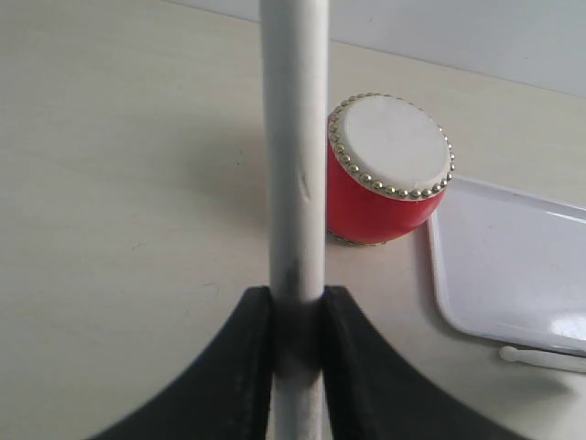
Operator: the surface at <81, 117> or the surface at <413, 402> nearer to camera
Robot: the surface at <413, 402>
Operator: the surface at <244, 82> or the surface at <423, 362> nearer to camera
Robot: the surface at <423, 362>
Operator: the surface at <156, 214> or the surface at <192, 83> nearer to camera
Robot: the surface at <156, 214>
